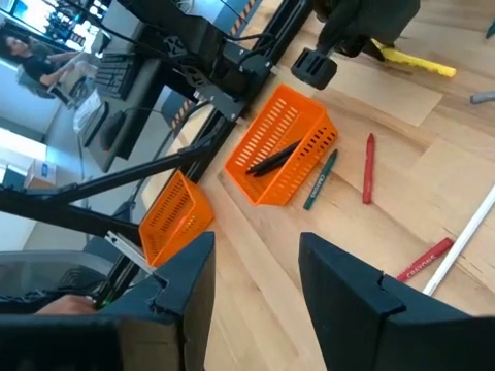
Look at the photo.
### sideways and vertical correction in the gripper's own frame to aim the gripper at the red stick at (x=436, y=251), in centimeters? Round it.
It's 18 centimeters to the right and 11 centimeters down in the gripper's frame.

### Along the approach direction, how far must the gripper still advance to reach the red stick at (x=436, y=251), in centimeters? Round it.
It's 17 centimeters.

